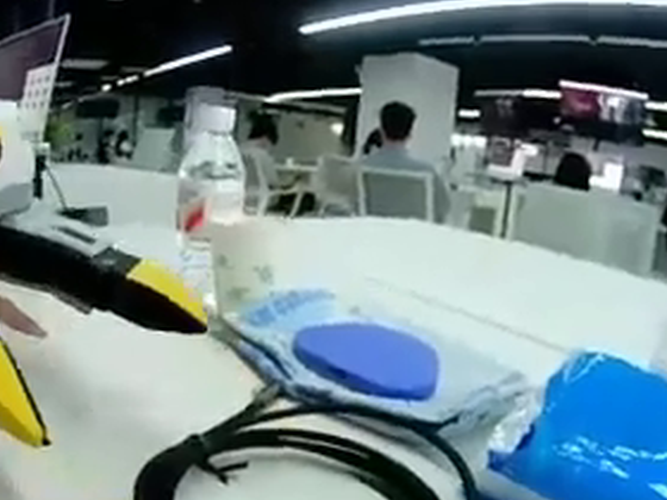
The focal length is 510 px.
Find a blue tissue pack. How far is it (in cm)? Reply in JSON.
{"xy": [630, 458], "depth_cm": 16.0}
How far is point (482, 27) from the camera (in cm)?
437.6
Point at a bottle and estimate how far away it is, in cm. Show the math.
Location: (210, 175)
Edge pixels: (179, 203), (244, 203)
Size in the image = 244 - 179 = 65 px
Actual size ~ 5.7 cm
Distance = focal length * actual size / size in the image = 510 * 5.7 / 65 = 44.7 cm
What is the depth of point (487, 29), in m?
4.410
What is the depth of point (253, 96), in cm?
523.7
